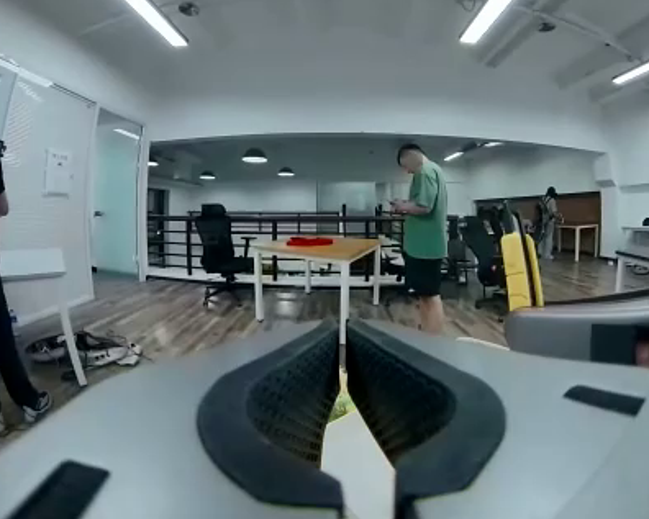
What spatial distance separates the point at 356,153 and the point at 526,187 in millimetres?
3936

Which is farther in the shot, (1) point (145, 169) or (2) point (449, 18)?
(1) point (145, 169)

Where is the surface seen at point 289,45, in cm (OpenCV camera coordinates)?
(-56.9, -303.8, 271.4)

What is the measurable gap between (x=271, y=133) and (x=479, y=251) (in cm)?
298.1

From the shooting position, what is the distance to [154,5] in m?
1.176

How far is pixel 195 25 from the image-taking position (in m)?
2.180

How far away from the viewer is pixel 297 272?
12.062 ft

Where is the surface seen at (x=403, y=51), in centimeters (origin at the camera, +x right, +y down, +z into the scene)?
(114.9, -298.2, 267.8)

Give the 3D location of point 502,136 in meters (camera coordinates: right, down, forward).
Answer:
(2.683, -1.733, 2.873)

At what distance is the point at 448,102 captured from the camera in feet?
9.271

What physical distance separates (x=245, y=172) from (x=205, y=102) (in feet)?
6.198

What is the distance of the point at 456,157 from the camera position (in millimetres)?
4995

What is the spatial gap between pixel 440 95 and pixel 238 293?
3.897 metres

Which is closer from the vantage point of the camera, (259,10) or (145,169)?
(259,10)

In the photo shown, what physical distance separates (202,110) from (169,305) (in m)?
2.674

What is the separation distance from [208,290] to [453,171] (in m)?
5.510

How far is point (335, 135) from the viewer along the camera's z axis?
3.095 m

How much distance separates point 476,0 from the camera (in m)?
1.206

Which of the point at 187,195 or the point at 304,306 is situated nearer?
the point at 304,306

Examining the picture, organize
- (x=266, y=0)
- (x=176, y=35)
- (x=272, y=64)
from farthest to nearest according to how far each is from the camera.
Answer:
(x=272, y=64), (x=266, y=0), (x=176, y=35)

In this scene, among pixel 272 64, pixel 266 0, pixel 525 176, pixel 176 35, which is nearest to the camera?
pixel 176 35

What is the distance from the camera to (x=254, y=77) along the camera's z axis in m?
2.856

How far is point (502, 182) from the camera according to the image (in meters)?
4.694
